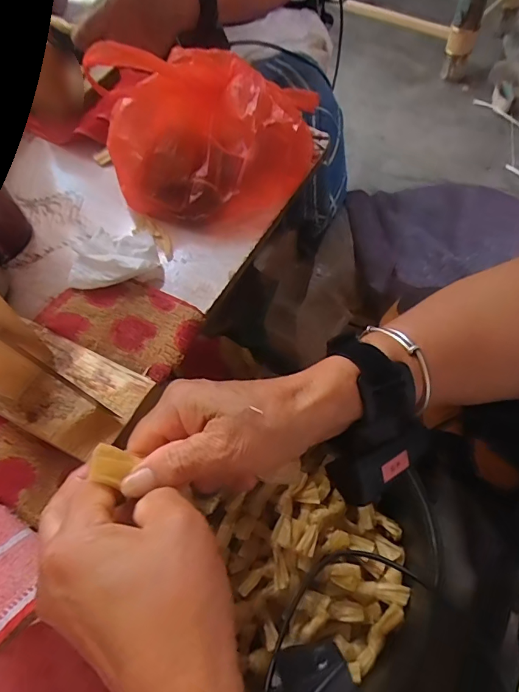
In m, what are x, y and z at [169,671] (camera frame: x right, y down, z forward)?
(-0.033, 0.118, 0.157)

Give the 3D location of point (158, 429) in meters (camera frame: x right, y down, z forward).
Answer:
(-0.054, 0.045, 0.234)

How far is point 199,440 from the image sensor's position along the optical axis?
21.8cm

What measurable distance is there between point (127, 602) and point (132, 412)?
6.10 inches

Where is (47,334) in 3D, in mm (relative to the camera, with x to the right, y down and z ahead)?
(-167, -9, 341)

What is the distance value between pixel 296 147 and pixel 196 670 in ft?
1.37

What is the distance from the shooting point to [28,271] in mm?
395

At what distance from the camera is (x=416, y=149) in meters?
1.14

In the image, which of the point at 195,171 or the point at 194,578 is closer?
the point at 194,578

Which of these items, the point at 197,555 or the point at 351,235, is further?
the point at 351,235

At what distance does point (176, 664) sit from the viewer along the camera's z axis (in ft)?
0.52

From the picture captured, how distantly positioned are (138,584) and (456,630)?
1.292 ft

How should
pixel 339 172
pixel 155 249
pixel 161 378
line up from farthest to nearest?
pixel 339 172
pixel 155 249
pixel 161 378

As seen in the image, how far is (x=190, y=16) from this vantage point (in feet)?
1.65

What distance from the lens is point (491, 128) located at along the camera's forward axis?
3.996 ft

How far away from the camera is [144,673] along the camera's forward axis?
157 mm

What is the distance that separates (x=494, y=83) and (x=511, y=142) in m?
0.24

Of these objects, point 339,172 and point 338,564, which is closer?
point 338,564

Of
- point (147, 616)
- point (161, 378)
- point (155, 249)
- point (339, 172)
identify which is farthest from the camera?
point (339, 172)

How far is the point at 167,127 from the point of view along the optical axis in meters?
0.39

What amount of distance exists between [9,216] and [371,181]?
0.91m

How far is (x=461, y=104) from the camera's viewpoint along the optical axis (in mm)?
1259

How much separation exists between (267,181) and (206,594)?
1.157ft
